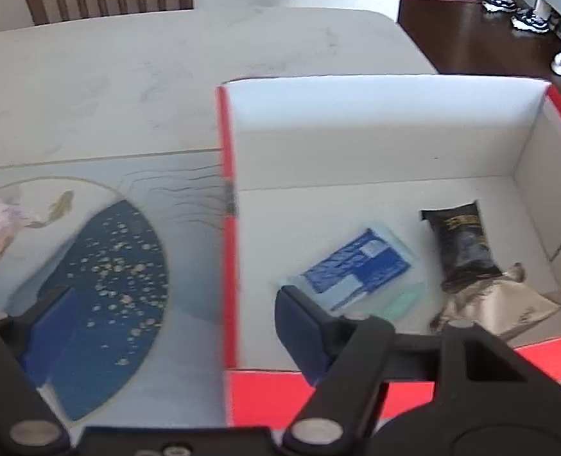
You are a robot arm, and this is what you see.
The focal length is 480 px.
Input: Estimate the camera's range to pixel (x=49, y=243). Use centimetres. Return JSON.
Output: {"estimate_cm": 36.3}
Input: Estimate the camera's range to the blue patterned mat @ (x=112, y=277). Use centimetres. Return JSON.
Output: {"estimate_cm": 34.9}
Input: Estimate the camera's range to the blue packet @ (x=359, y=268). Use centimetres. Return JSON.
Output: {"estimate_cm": 34.6}
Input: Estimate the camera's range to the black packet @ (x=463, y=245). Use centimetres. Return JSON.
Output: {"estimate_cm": 34.1}
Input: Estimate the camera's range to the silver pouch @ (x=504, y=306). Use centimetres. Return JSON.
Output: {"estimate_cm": 28.9}
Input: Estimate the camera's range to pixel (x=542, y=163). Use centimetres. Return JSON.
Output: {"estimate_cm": 37.4}
